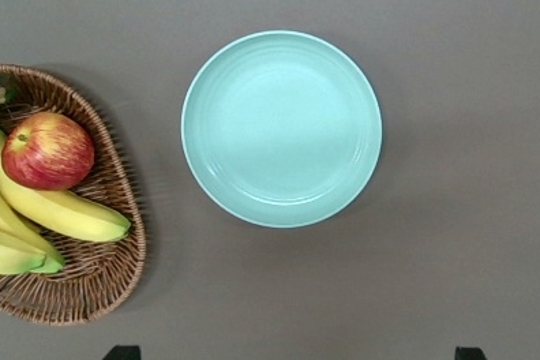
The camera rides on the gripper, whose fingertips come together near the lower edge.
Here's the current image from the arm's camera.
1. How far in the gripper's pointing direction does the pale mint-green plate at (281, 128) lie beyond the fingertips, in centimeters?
38.2 centimeters along the approach axis.
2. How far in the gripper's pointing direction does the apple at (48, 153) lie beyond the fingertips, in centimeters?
31.4 centimeters along the approach axis.
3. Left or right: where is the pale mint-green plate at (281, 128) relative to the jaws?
Easy: left.
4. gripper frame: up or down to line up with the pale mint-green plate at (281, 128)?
To aim directly at the pale mint-green plate at (281, 128), the end effector must shift, in its own frame, up.
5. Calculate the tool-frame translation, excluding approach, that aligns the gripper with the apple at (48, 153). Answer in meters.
The sideways and vertical offset from the gripper's axis to the apple at (48, 153) is 0.247 meters left and 0.040 meters up.
